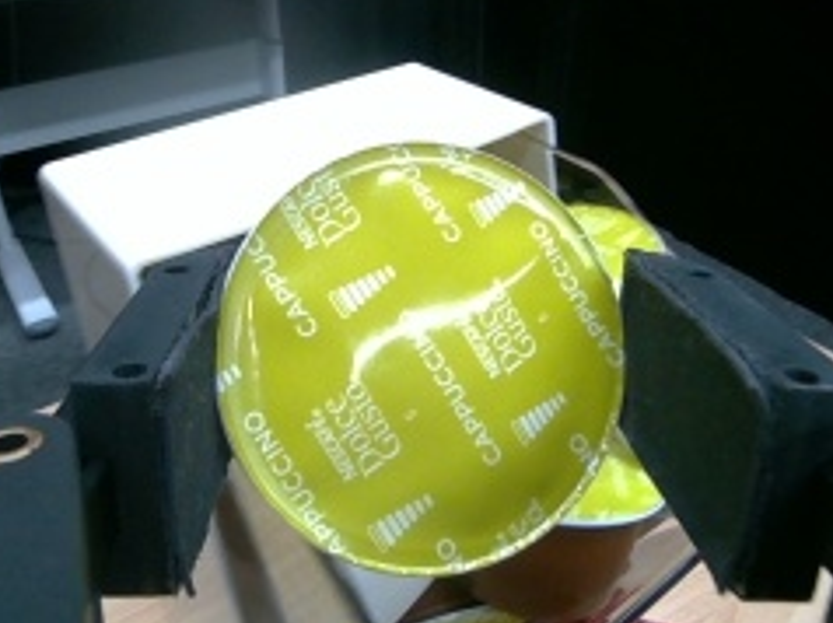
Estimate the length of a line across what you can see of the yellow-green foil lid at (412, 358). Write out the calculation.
Physical size ≈ 4.7 cm
Opposite edges: (218, 358), (621, 358)
Size in pixels = 621 - 218 = 403 px
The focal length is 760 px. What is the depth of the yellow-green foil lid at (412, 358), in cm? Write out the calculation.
Depth = focal length × physical size / size in pixels = 760 × 4.7 / 403 = 8.9 cm
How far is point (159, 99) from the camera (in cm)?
186.0
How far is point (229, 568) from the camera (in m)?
0.20
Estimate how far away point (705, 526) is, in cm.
7.8
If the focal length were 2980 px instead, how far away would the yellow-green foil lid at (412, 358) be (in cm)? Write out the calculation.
Depth = focal length × physical size / size in pixels = 2980 × 4.7 / 403 = 34.8 cm
